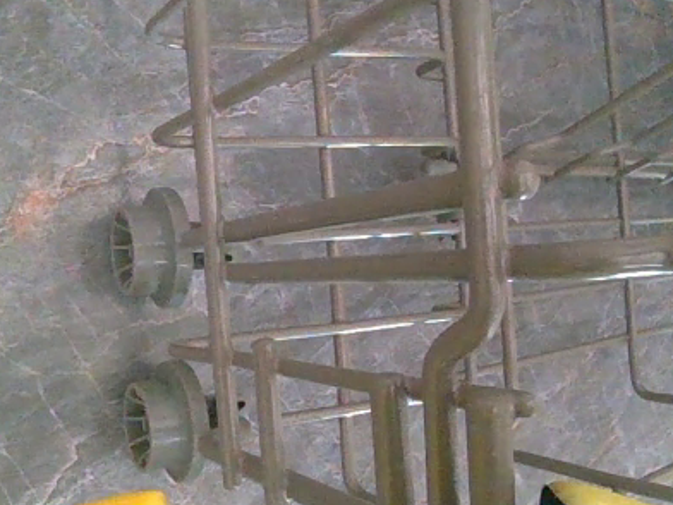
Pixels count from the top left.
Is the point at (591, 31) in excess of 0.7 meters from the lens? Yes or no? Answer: No.
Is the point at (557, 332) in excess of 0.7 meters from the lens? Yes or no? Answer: No.
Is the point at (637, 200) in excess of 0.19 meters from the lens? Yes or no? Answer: Yes.
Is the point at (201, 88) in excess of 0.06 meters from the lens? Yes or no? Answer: Yes.
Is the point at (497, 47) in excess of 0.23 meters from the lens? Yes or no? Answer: Yes.
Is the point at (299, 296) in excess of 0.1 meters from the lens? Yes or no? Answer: Yes.
